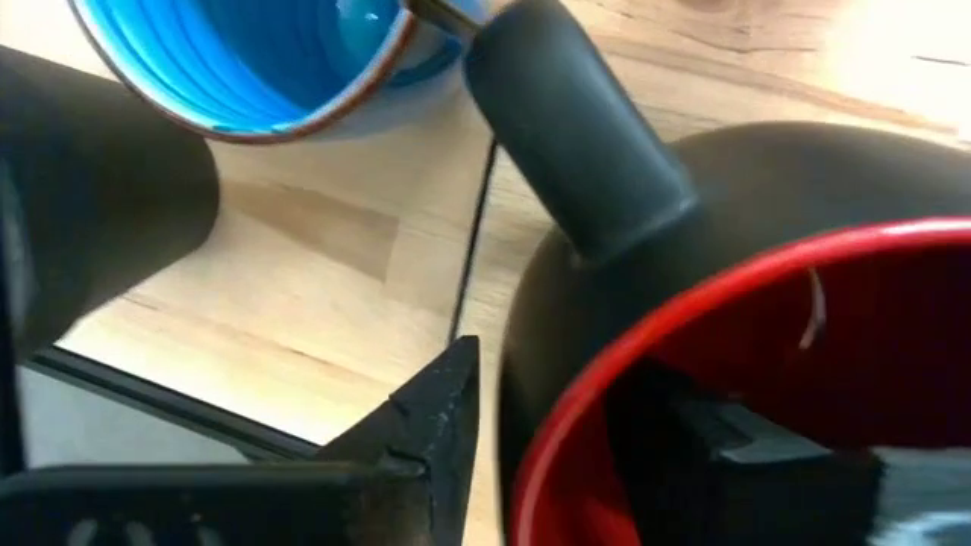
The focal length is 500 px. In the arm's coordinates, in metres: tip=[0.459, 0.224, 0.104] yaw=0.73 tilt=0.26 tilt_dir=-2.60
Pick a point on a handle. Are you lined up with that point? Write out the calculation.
Handle: pixel (601, 169)
Spot straight below the gripper: (542, 358)
Error right in the image ≈ 0.011 m
Error up in the image ≈ 0.044 m
Image right, in the arm's axes = (cos(yaw), sin(yaw)) = (cos(0.73), sin(0.73)) = (0.745, 0.667)
Image up, in the arm's axes = (-sin(yaw), cos(yaw)) = (-0.667, 0.745)
Move = error right × image right + error up × image up = 0.011 × (0.745, 0.667) + 0.044 × (-0.667, 0.745) = (-0.021, 0.040) m
Target = tip + move = (0.459, 0.224) + (-0.021, 0.040) = (0.438, 0.264) m
Distance to move = √((-0.021)² + 0.040²) = 0.045 m
Lined up (within 0.02 m)? 0.045 ≥ 0.02, so no
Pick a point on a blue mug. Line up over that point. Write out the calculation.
Blue mug: pixel (248, 67)
Spot straight below the gripper: (542, 358)
Error right in the image ≈ -0.094 m
Error up in the image ≈ 0.064 m
Image right, in the arm's axes = (cos(yaw), sin(yaw)) = (cos(0.73), sin(0.73)) = (0.745, 0.667)
Image up, in the arm's axes = (-sin(yaw), cos(yaw)) = (-0.667, 0.745)
Move = error right × image right + error up × image up = -0.094 × (0.745, 0.667) + 0.064 × (-0.667, 0.745) = (-0.113, -0.015) m
Target = tip + move = (0.459, 0.224) + (-0.113, -0.015) = (0.346, 0.209) m
Distance to move = √((-0.113)² + (-0.015)²) = 0.114 m
Lined up before the move (within 0.02 m)? 0.114 ≥ 0.02, so no
